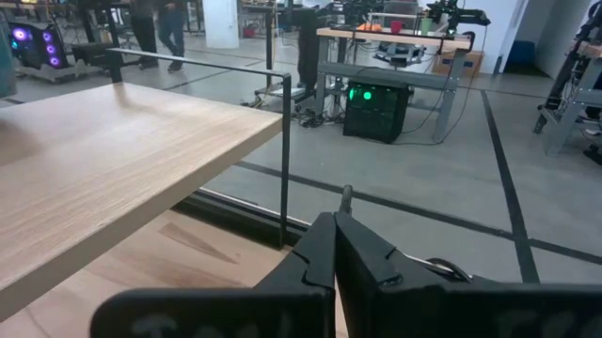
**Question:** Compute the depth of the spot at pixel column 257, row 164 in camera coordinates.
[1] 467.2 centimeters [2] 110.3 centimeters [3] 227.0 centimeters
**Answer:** 3

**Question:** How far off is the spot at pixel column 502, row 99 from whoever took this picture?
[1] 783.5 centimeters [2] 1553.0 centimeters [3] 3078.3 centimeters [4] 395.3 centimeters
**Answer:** 4

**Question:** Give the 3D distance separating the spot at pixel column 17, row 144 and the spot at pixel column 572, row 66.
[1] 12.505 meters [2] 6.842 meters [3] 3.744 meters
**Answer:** 3

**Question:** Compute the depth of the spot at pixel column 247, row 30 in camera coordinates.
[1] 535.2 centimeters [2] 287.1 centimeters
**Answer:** 1

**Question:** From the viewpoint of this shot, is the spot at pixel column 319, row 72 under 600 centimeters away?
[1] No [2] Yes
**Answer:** 2

